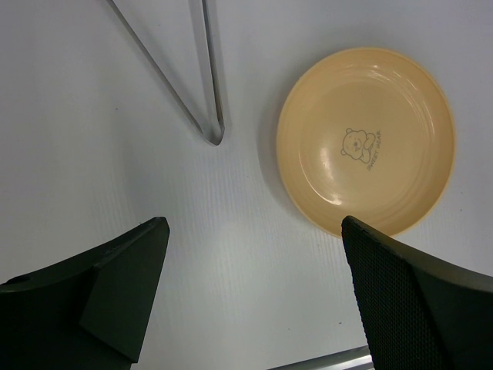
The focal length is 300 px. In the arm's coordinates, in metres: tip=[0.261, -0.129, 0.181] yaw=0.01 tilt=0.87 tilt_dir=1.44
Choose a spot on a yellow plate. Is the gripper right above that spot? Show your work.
Yellow plate: pixel (367, 131)
Going straight down, the gripper lands at: (227, 201)
Offset right in the image ≈ 0.152 m
Offset up in the image ≈ 0.075 m
Image right, in the arm's axes = (cos(yaw), sin(yaw)) = (cos(0.01), sin(0.01)) = (1.000, 0.010)
Image up, in the arm's axes = (-sin(yaw), cos(yaw)) = (-0.010, 1.000)
Move = offset right × image right + offset up × image up = 0.152 × (1.000, 0.010) + 0.075 × (-0.010, 1.000) = (0.151, 0.077) m
Target = tip + move = (0.261, -0.129) + (0.151, 0.077) = (0.412, -0.052) m
Length of the move = √(0.151² + 0.077²) = 0.169 m
Lined up (within 0.02 m)? 0.169 ≥ 0.02, so no
